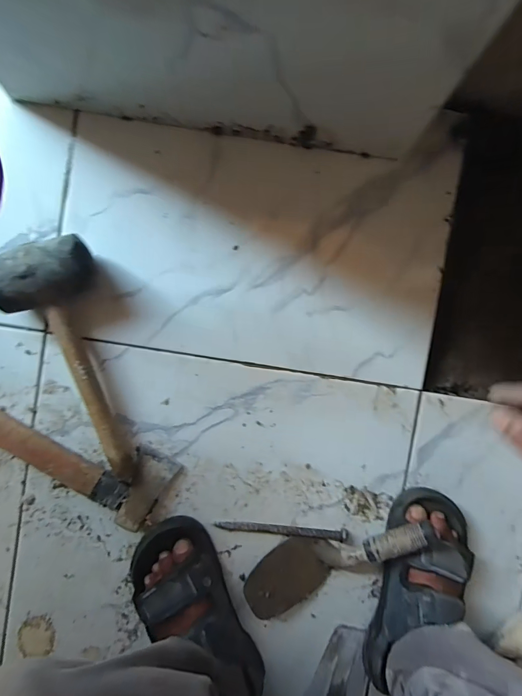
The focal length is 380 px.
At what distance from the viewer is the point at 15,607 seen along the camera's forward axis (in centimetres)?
49.8

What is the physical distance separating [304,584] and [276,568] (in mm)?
46

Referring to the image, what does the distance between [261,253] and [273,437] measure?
24.4cm

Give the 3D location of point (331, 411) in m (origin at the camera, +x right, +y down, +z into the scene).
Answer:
(0.096, 0.086, 0.512)

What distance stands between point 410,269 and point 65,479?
517mm

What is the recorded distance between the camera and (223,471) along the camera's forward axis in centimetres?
50.4

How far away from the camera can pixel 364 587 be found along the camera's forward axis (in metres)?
0.528

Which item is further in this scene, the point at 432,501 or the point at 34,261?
the point at 432,501

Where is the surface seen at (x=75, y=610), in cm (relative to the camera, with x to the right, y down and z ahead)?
(-24.7, 35.1, 50.7)

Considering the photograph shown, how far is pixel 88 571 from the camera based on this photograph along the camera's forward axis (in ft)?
1.656

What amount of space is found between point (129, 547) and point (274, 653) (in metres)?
0.252

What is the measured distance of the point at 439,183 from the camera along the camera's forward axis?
505 mm

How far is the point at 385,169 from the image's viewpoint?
495mm

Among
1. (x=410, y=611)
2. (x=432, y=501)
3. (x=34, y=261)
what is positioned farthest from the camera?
(x=432, y=501)

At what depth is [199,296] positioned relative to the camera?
485 millimetres

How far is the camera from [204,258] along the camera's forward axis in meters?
0.484

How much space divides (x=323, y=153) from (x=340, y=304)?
19.6 cm

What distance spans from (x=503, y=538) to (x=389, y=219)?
0.478m

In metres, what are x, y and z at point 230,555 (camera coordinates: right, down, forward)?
(-0.042, 0.281, 0.514)

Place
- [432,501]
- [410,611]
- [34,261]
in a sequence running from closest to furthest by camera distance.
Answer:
[34,261] → [410,611] → [432,501]

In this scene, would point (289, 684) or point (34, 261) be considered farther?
point (289, 684)

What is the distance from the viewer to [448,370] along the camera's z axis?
533 millimetres

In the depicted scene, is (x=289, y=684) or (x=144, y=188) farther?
(x=289, y=684)
